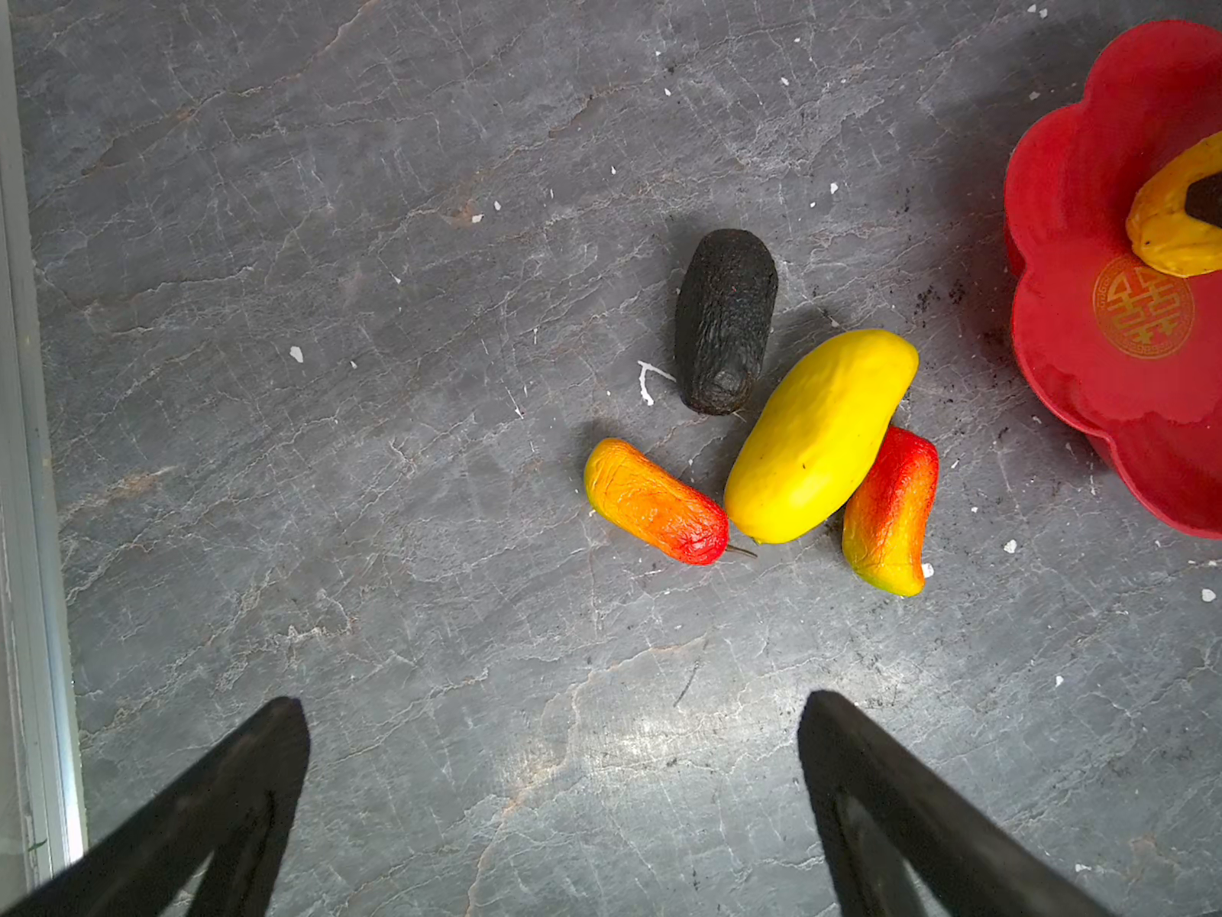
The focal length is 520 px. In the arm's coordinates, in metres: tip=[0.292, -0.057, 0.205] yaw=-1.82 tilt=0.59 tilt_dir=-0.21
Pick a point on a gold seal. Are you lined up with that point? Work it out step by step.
Gold seal: at (1142, 306)
Going straight down, the gripper lands at: (556, 580)
Offset right in the picture ≈ 0.341 m
Offset up in the picture ≈ 0.146 m
Picture right, in the arm's axes = (cos(yaw), sin(yaw)) = (cos(-1.82), sin(-1.82)) = (-0.247, -0.969)
Picture up, in the arm's axes = (-sin(yaw), cos(yaw)) = (0.969, -0.247)
Move = offset right × picture right + offset up × picture up = 0.341 × (-0.247, -0.969) + 0.146 × (0.969, -0.247) = (0.057, -0.366) m
New position = tip + move = (0.292, -0.057) + (0.057, -0.366) = (0.349, -0.423) m
Length of the move = √(0.057² + (-0.366)²) = 0.370 m
Lined up (within 0.02 m)? 0.370 ≥ 0.02, so no
